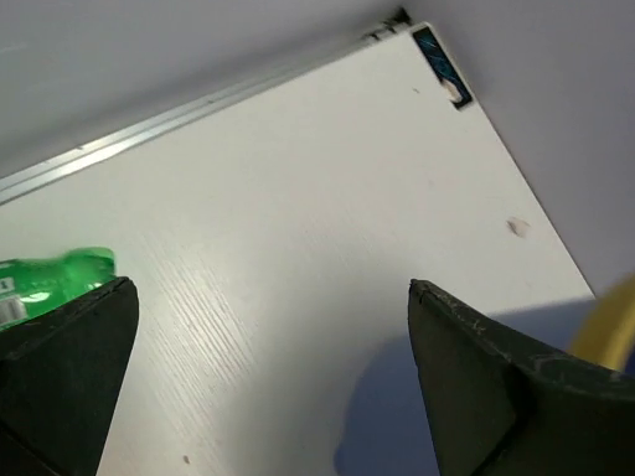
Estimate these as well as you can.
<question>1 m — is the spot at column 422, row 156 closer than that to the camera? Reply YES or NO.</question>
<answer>YES</answer>
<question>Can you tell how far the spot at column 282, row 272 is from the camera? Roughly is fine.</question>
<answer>About 0.45 m from the camera.</answer>
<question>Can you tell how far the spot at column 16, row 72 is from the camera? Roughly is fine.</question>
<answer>Maybe 0.30 m.</answer>
